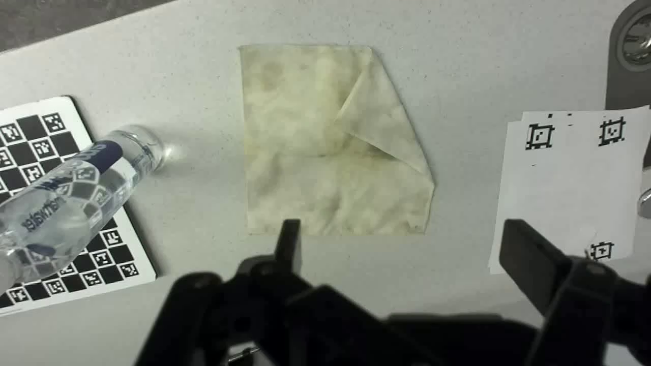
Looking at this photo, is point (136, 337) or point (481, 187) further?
point (136, 337)

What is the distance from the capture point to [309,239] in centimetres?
60.4

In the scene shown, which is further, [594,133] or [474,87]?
[594,133]

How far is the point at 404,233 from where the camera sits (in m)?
0.609

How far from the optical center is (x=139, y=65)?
477mm

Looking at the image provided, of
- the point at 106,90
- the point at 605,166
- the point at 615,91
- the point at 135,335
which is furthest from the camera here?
the point at 135,335

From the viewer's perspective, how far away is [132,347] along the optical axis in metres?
0.674

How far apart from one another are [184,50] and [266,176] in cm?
19.9

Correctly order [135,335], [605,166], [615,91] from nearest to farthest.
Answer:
[615,91] < [605,166] < [135,335]

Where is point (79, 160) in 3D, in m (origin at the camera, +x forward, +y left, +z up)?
(0.380, 0.252, 0.024)

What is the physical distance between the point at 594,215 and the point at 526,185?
0.144 m

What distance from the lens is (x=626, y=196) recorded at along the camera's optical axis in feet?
2.007

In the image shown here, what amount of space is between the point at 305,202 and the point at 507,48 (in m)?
0.352

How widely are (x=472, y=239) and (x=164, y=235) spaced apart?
50.0 centimetres

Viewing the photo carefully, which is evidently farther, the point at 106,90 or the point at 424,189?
the point at 424,189

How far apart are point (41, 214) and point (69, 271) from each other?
1.114 ft

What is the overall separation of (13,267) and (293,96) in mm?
346

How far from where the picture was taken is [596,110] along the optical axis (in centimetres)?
54.3

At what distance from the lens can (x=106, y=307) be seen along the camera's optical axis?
633 mm

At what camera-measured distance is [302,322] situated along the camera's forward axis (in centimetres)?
9.1

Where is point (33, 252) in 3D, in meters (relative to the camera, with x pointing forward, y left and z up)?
(0.283, 0.222, -0.052)

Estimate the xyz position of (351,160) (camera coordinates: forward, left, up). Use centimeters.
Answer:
(54.5, -3.5, 3.5)

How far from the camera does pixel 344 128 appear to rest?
52.3cm
